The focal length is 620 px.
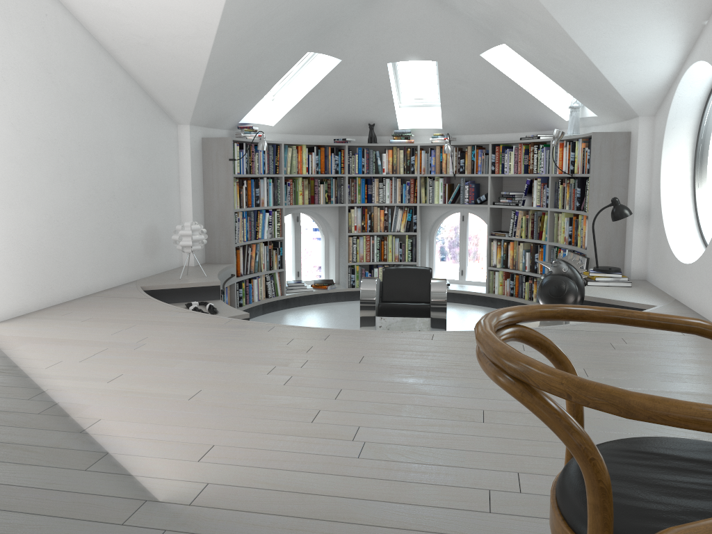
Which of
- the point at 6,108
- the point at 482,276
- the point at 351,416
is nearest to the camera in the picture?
the point at 351,416

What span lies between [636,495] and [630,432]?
1562 millimetres

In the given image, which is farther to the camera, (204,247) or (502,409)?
(204,247)

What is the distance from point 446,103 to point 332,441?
19.6 feet

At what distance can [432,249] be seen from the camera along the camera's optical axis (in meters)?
8.53

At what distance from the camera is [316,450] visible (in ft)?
7.08

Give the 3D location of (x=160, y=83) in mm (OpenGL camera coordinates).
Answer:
(-1782, 1499, -5610)

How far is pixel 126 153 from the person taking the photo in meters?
5.48

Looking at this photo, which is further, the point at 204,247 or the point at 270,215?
the point at 270,215

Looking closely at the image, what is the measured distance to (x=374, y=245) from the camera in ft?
26.7

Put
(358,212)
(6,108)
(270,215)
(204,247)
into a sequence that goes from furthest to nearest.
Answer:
(358,212)
(270,215)
(204,247)
(6,108)

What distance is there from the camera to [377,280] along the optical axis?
5.98 meters

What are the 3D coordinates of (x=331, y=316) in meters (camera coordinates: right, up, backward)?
(-0.29, -0.80, -7.27)

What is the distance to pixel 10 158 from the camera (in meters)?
4.12

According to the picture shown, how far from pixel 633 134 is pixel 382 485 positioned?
4.89m

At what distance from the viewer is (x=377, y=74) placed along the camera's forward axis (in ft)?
23.6

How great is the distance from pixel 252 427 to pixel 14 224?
9.10 feet

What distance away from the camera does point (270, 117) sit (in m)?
7.50

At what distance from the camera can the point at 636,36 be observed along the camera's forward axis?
4.45 metres

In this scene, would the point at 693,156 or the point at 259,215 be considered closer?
the point at 693,156

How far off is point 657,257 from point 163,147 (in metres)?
4.69

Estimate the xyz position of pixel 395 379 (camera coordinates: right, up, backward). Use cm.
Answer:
(19, -62, -291)

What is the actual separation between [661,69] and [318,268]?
23.7 m
